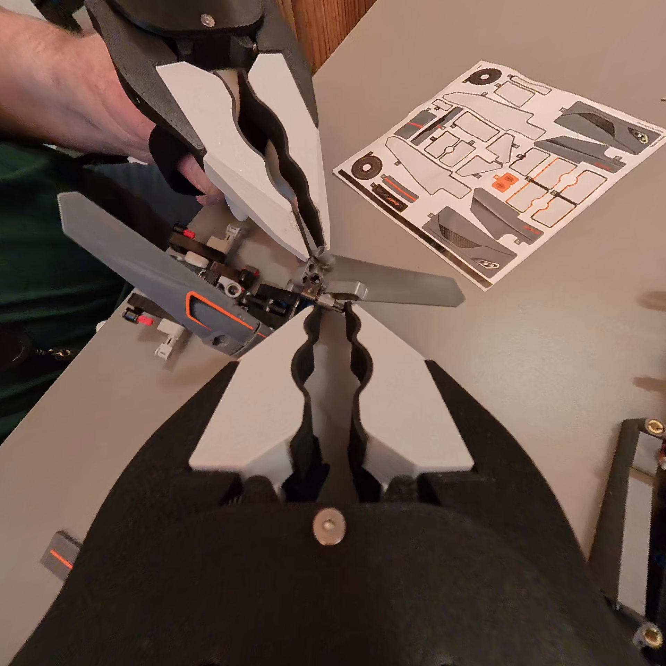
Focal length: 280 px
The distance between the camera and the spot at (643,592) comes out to 9.8 cm.
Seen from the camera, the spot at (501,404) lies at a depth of 14.3 cm.
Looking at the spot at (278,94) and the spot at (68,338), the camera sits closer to the spot at (278,94).
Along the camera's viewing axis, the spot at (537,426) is 13.7 cm out.
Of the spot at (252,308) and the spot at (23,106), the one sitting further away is the spot at (23,106).
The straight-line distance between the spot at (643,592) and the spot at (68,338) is 35.9 cm.
